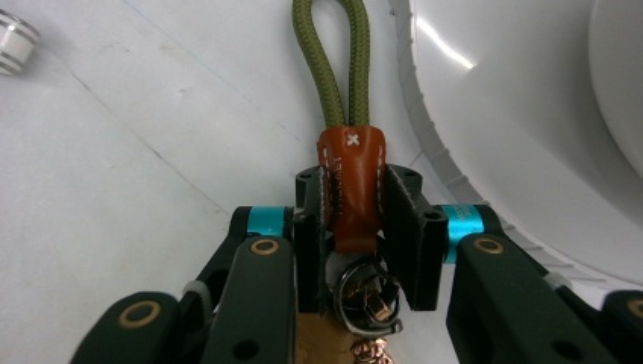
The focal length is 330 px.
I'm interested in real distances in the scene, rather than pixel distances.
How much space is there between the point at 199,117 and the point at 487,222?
0.100 m

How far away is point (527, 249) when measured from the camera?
106 mm

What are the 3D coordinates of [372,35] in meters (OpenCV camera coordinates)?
(0.020, -0.056, 0.127)

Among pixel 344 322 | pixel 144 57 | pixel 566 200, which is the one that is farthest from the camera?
pixel 144 57

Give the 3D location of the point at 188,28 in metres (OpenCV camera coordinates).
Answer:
(-0.052, -0.060, 0.128)

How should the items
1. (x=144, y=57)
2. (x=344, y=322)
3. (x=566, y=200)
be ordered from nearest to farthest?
(x=344, y=322) < (x=566, y=200) < (x=144, y=57)

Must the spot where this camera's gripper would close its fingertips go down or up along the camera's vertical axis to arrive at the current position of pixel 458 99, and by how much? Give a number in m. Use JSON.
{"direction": "up", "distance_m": 0.034}

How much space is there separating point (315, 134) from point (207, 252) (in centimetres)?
5.6

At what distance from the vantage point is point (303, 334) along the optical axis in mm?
84

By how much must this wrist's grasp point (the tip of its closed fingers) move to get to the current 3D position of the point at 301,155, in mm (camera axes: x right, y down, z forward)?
(-16, -16, 6)

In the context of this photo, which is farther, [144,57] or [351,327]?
[144,57]

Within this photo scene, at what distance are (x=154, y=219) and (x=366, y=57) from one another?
0.089m

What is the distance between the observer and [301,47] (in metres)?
0.117

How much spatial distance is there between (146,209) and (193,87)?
0.157 ft

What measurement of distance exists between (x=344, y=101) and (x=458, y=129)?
0.040 m

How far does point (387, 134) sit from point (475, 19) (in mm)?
50

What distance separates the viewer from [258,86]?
123 mm

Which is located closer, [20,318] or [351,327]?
[351,327]

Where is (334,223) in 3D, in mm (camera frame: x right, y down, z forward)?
(3, 11, 85)

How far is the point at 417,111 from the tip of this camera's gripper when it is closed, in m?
0.039

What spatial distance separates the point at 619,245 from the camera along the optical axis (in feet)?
0.329

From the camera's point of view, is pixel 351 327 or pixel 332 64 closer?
pixel 351 327

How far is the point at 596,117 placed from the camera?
4.22 inches

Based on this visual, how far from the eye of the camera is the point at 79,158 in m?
0.118

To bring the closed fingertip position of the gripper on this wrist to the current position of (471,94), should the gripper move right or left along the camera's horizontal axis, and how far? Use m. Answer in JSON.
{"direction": "right", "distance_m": 0.041}

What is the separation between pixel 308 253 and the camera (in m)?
0.075

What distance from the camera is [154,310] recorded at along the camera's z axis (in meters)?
0.055
